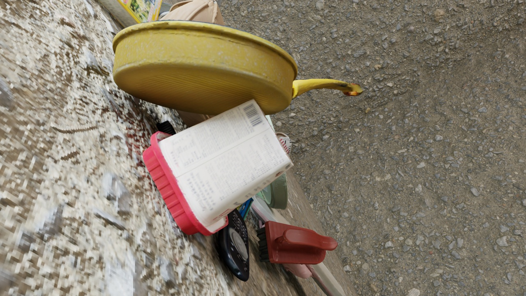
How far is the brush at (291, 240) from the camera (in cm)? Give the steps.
Edge pixels: (256, 232), (337, 245)
Physical size parallel to the image plane: about 13.3 cm
Size in pixels = sqrt((337 - 256)^2 + (245 - 232)^2) = 82 px
Focal length: about 380 px
Depth = focal length * physical size / size in pixels = 380 * 13.3 / 82 = 61.6 cm
